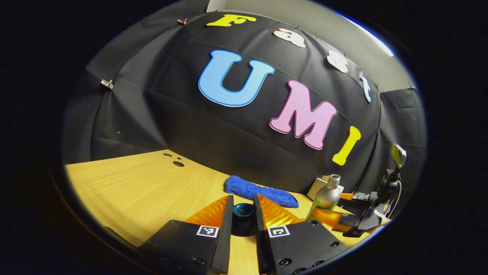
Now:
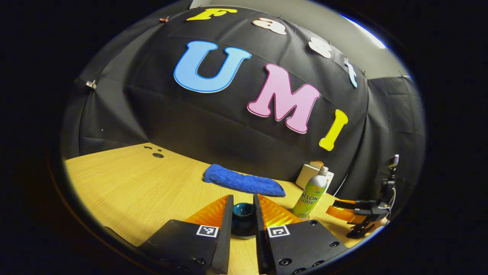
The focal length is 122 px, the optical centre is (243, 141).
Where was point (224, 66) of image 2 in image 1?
[249, 80]
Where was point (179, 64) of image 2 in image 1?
[204, 74]
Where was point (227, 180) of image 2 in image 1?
[248, 192]
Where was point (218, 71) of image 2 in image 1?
[243, 85]
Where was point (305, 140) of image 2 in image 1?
[320, 155]
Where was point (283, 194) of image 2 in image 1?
[297, 206]
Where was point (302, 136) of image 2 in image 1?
[317, 152]
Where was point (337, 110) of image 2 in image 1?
[351, 127]
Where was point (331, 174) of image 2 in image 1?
[341, 187]
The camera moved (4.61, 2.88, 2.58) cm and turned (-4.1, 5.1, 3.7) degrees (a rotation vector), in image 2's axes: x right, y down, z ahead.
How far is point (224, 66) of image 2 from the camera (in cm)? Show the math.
Match in image 1: (249, 80)
Lens distortion: too large to triangulate
Depth by eye ≈ 45.5 cm
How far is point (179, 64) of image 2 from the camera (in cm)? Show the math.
Match in image 1: (204, 74)
Lens distortion: too large to triangulate
Depth by eye ≈ 39.9 cm
